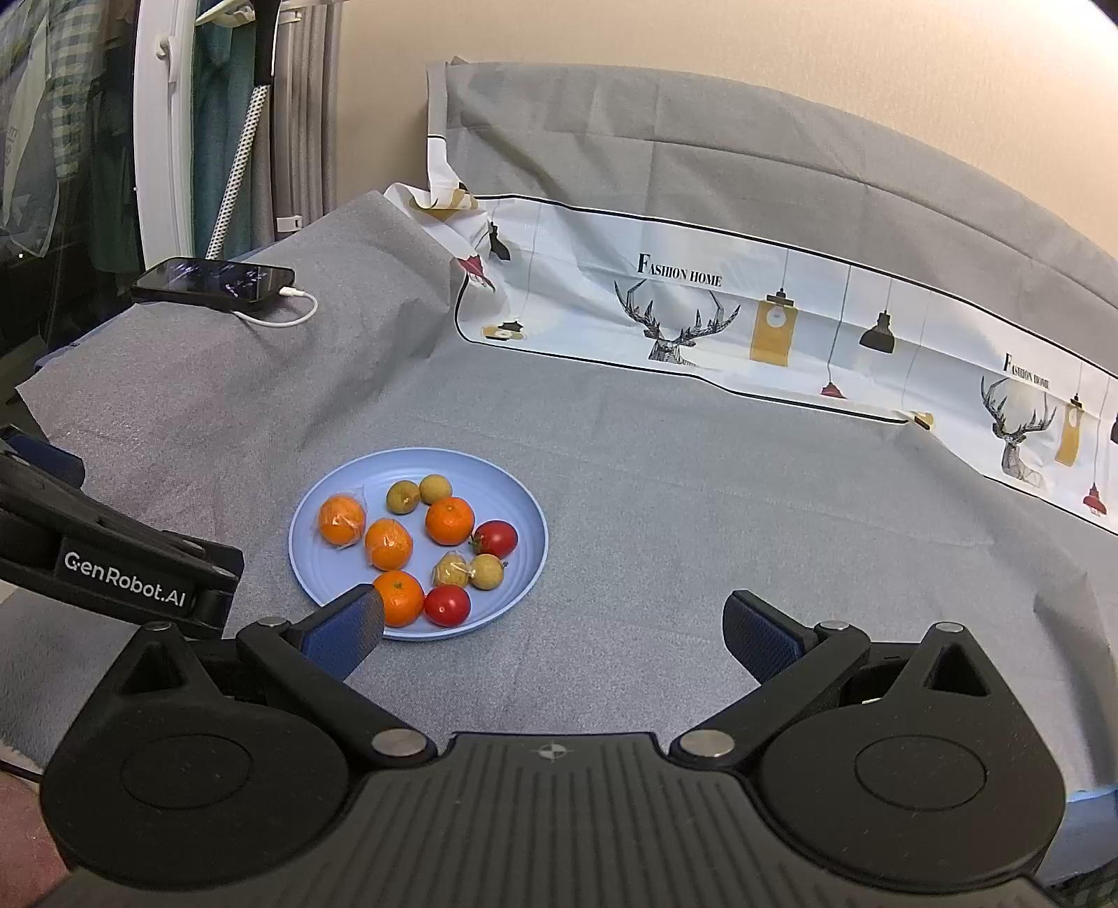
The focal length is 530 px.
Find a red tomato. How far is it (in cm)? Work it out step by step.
Position in the image: (448, 603)
Endpoints: (423, 606), (470, 606)
Size in pixels = 470 - 423 = 47 px
Physical size: about 3.2 cm
Distance from the camera = focal length * physical size / size in pixels = 530 * 3.2 / 47 = 36.1 cm
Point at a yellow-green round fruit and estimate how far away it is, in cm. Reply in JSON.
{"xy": [402, 499], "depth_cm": 41.3}
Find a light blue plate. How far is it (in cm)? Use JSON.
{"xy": [328, 572], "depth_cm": 35.9}
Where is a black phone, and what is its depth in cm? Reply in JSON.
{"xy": [195, 281], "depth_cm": 36.9}
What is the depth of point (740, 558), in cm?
43.5
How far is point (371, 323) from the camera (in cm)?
50.0
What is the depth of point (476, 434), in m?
0.532
